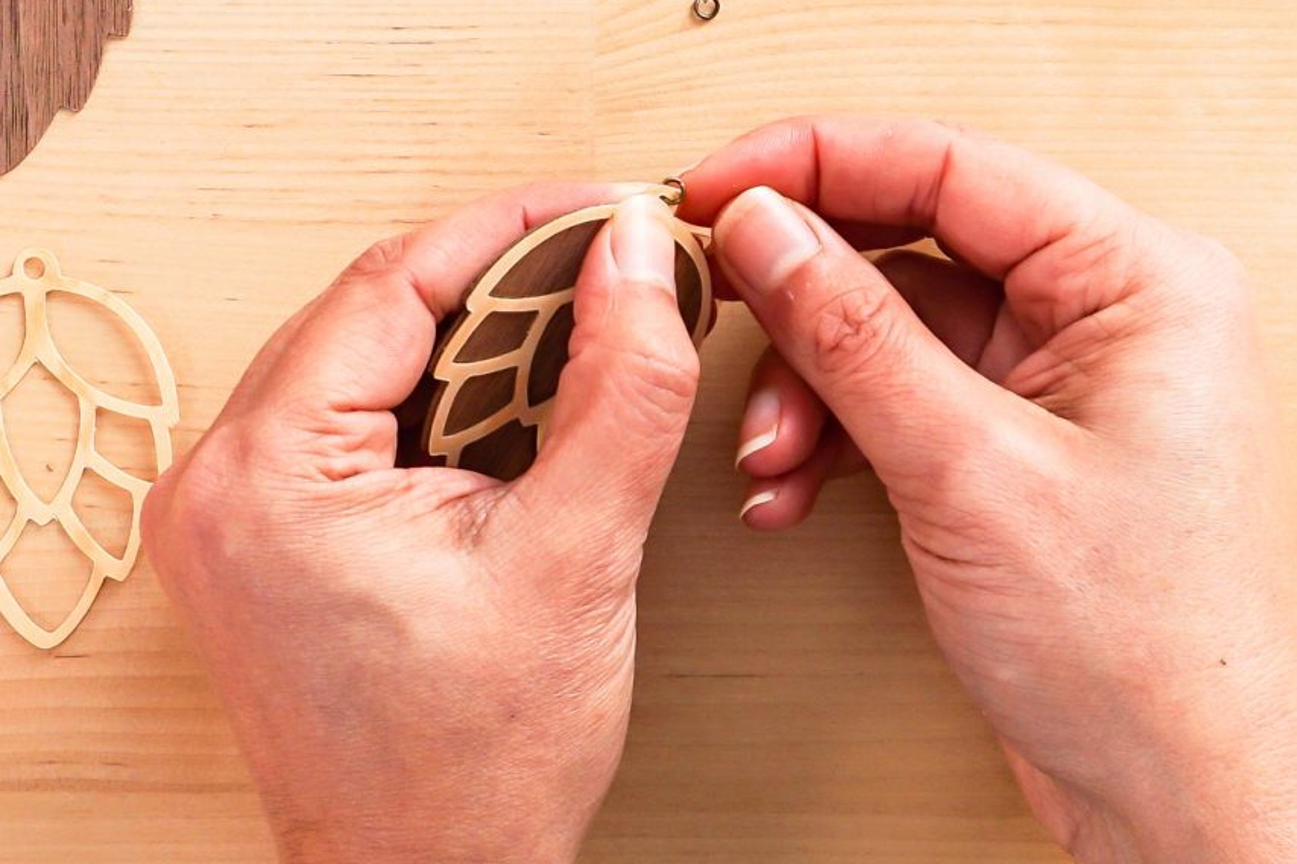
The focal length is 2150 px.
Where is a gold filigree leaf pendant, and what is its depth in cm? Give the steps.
Pixel: (11, 456)
Endpoints: (29, 638), (47, 252)
Apparent size = sqrt((47 - 29)^2 + (638 - 252)^2) = 386 px
True size: about 6.4 cm
Distance from the camera = focal length * true size / apparent size = 2150 * 6.4 / 386 = 35.6 cm
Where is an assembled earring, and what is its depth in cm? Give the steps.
Pixel: (530, 340)
Endpoints: (424, 447), (685, 190)
Apparent size = sqrt((685 - 424)^2 + (447 - 190)^2) = 366 px
True size: about 5.6 cm
Distance from the camera = focal length * true size / apparent size = 2150 * 5.6 / 366 = 32.9 cm
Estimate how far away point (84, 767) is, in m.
0.356
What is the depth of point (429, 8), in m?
0.360
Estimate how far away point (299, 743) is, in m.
0.319
